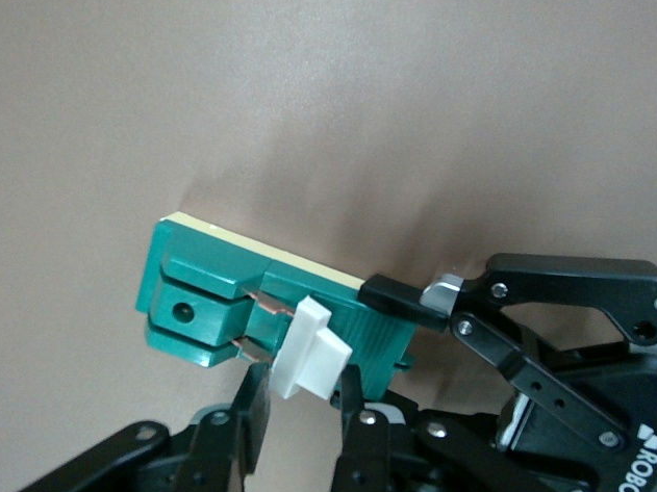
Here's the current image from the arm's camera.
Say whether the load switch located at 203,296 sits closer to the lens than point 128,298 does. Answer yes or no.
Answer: yes
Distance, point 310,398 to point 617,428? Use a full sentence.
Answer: Point 617,428 lies at a distance from point 310,398 of about 132 millimeters.
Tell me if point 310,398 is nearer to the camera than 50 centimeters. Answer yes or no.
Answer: yes
